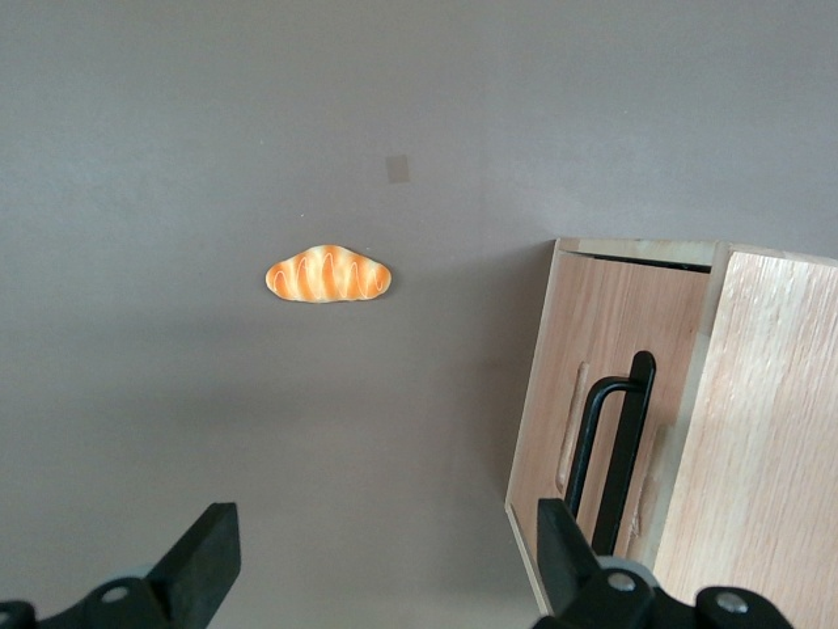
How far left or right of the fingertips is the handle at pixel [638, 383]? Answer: right 158 millimeters
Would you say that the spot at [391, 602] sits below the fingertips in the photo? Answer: yes
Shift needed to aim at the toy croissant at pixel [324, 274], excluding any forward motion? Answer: left 93 millimeters, up 38 millimeters
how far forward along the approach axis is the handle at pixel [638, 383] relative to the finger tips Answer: 176 millimeters
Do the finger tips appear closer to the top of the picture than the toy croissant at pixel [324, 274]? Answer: no
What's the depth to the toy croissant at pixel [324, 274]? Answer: 550 millimeters
